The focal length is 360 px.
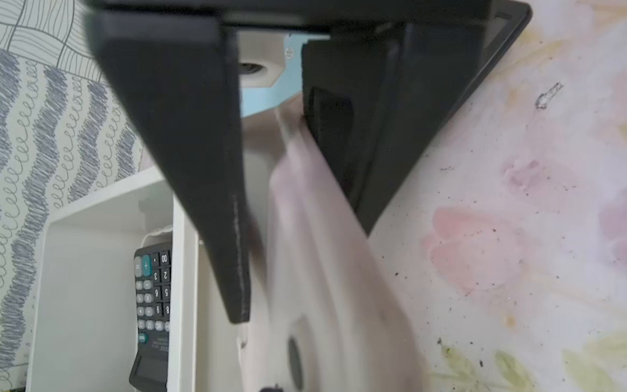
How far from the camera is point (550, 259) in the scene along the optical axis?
8.50 inches

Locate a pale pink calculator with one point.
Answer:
(340, 305)

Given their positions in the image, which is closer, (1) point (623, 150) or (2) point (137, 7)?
(2) point (137, 7)

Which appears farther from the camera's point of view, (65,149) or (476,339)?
(65,149)

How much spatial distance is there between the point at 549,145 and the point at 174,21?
0.24 metres

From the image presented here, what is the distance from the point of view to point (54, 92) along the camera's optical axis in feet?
1.78

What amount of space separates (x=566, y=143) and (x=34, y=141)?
638 millimetres

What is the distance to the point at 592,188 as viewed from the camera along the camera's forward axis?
20.7cm

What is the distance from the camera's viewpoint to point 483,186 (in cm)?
24.7

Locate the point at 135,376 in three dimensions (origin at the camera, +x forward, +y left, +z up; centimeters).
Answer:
(41.4, 20.2, -19.1)

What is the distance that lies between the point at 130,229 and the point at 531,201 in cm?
40.2

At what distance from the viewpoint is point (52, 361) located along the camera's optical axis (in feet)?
1.26

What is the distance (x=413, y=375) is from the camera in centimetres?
4.2

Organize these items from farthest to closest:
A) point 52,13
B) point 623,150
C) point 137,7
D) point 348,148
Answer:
point 52,13
point 623,150
point 348,148
point 137,7

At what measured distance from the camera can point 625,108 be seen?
20.2cm

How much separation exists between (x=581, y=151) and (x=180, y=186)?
23.4cm

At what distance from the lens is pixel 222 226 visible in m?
0.08

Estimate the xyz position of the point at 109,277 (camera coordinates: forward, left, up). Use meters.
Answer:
(0.438, 0.242, -0.092)
